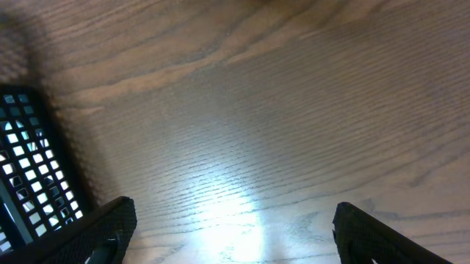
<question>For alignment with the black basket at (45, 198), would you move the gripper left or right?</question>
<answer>left</answer>
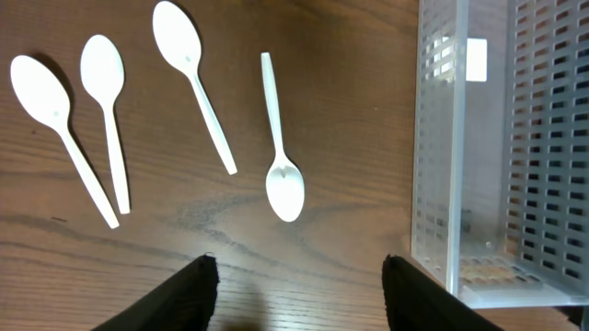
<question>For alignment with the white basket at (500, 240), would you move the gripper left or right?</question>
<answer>right</answer>
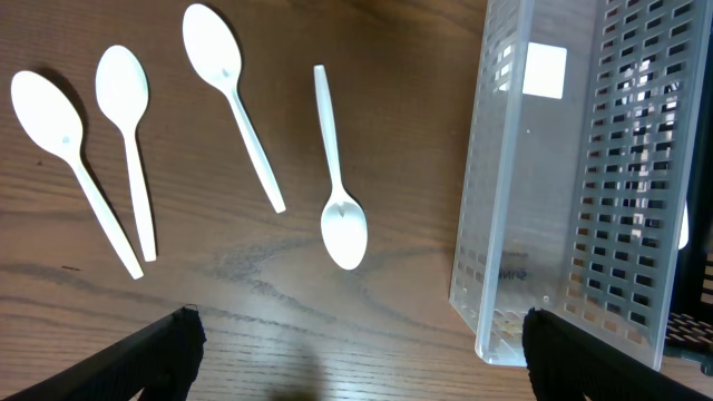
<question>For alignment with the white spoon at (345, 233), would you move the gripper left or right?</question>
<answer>left</answer>
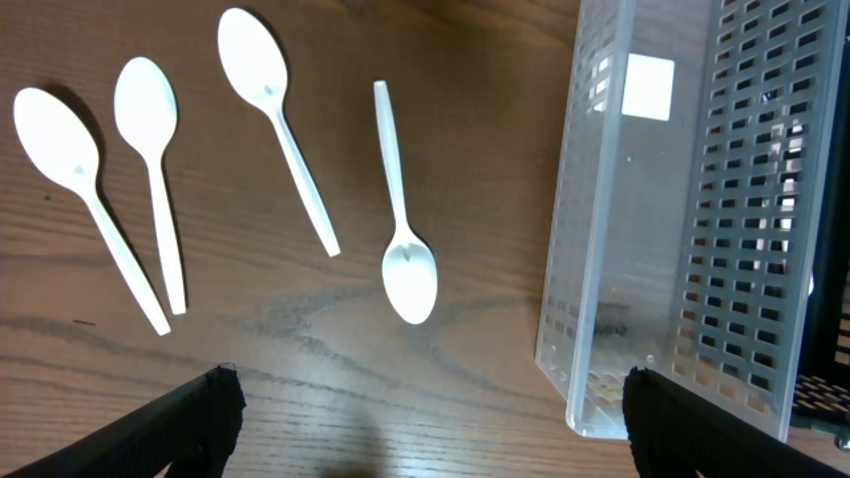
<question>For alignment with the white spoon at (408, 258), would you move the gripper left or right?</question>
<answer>left</answer>
